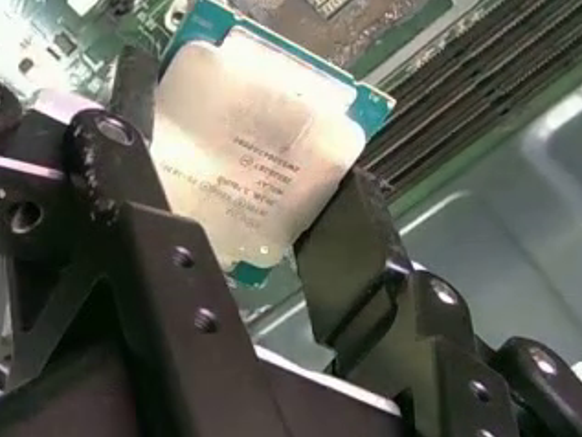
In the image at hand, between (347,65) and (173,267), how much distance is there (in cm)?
19.2

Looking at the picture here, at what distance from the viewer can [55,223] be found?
0.343 ft

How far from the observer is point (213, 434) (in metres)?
0.065

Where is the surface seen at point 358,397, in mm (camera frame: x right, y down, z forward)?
(8, 23, 95)

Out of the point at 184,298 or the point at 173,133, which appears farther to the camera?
the point at 173,133

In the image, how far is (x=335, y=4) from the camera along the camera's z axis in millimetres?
251

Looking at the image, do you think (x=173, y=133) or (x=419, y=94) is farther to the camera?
(x=419, y=94)

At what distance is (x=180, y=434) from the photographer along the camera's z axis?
0.213 feet

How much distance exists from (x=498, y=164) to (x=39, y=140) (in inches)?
8.45

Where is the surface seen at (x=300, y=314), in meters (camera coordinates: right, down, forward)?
(0.003, 0.040, 0.306)

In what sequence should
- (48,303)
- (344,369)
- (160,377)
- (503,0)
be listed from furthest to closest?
1. (503,0)
2. (344,369)
3. (48,303)
4. (160,377)

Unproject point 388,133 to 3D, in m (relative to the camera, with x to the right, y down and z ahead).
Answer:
(0.036, -0.032, 0.278)

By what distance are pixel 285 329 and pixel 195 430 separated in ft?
0.798

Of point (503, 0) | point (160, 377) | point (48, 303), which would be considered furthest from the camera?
point (503, 0)

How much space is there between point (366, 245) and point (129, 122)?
0.050 meters

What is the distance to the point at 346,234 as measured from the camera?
0.470 feet

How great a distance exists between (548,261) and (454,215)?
0.160ft

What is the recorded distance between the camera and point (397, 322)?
11.9cm

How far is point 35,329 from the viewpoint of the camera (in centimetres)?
9.7

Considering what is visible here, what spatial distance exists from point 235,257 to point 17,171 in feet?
0.203

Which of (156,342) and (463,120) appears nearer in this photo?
(156,342)

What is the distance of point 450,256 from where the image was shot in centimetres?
27.3

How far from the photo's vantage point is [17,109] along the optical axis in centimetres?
10.2
